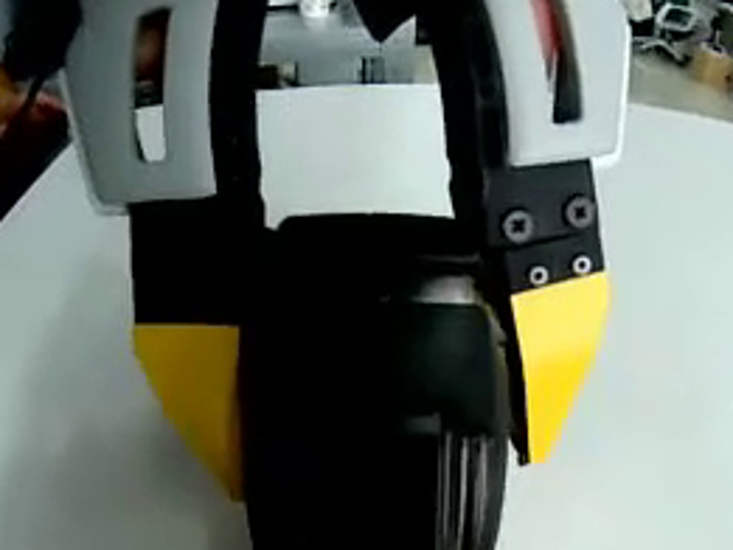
in the picture how much farther away the spot at 26,265 is than the spot at 43,481
Use mm. No need to be exact. Digits only.
Answer: 108
Please tell me the depth of the spot at 150,26 as seen from the camera. Use mm. No need to be exact. Digits only.
Answer: 92
hey which is further back, the spot at 470,534 or the spot at 12,408
Answer: spot at 12,408
